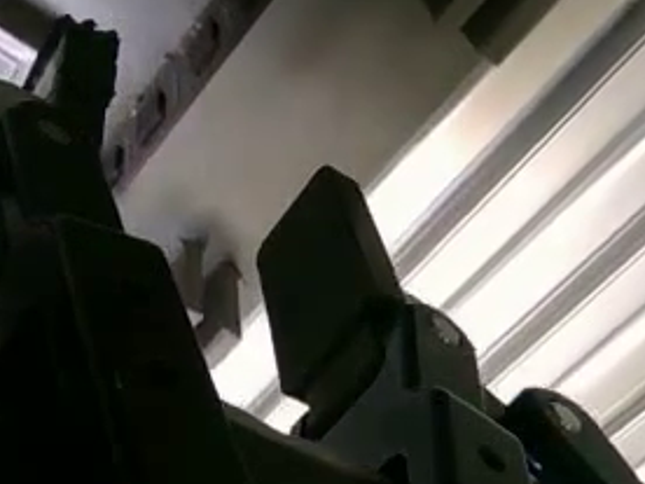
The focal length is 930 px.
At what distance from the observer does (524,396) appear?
0.394 ft

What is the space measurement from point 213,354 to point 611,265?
98mm

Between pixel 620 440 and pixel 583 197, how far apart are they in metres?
0.079

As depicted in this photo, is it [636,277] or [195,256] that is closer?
[195,256]

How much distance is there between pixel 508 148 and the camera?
212 millimetres

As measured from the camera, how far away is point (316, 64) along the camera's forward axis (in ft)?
0.612

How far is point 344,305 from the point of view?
5.08 inches

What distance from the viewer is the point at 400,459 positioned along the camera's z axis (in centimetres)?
10.0

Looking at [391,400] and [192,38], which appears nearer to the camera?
[391,400]

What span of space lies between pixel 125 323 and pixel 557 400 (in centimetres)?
6.1

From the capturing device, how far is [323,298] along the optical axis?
0.133 meters

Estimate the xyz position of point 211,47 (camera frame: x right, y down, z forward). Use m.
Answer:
(-0.021, -0.036, 0.170)

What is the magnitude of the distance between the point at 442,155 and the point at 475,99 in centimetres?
1.4

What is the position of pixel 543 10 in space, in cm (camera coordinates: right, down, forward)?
(3.8, -4.0, 16.6)

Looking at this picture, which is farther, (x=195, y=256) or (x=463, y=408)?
(x=195, y=256)

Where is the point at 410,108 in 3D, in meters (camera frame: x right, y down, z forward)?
(0.018, -0.028, 0.196)

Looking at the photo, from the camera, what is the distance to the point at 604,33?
20.0 centimetres

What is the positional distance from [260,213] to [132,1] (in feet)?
0.181

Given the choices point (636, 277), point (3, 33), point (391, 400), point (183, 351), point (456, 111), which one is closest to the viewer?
point (183, 351)

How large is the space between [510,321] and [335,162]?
0.224 ft

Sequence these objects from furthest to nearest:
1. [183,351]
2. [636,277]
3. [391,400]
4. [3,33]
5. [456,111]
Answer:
[636,277] → [456,111] → [3,33] → [391,400] → [183,351]

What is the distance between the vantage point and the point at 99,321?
0.080m

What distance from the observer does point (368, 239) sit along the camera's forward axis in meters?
0.136
